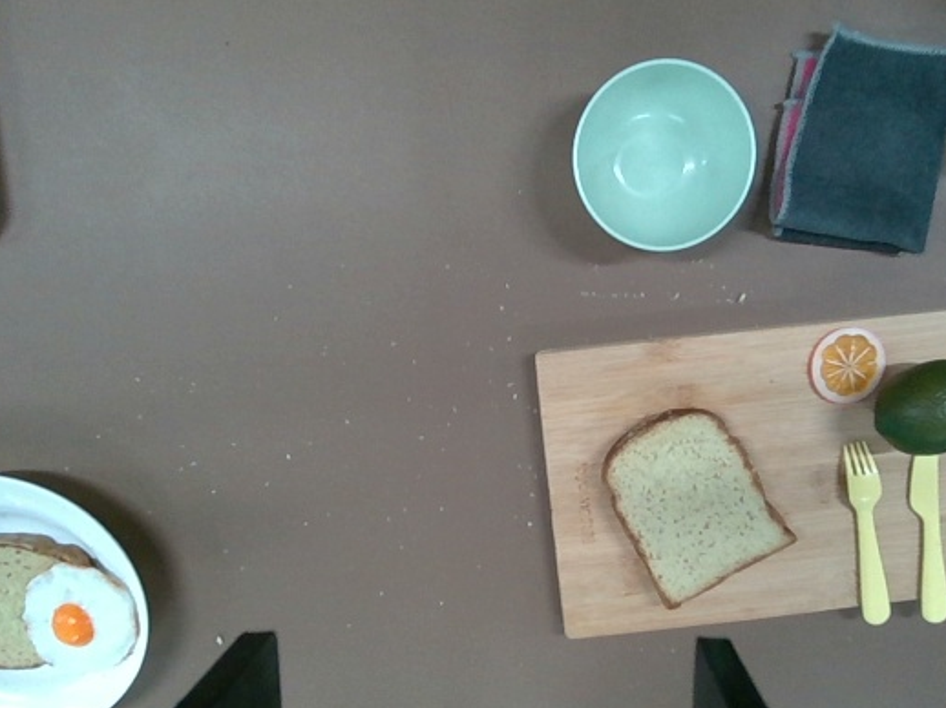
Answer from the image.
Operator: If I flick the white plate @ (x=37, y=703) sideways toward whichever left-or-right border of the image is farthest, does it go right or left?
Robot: right
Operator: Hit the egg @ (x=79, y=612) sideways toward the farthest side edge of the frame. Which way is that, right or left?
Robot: right
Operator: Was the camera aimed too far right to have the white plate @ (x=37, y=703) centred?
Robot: yes
